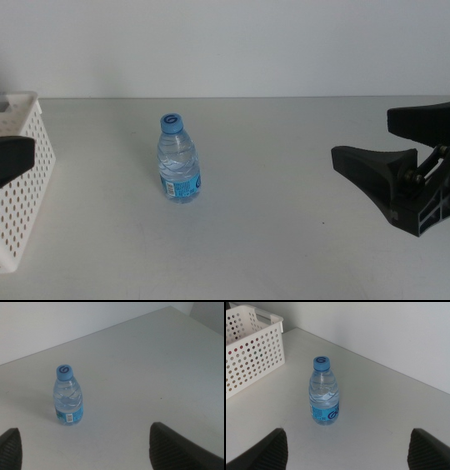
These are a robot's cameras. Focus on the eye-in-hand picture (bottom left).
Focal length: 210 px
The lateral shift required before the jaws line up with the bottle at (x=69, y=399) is 0.03 m left.
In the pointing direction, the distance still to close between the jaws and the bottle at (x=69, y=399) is 0.29 m.
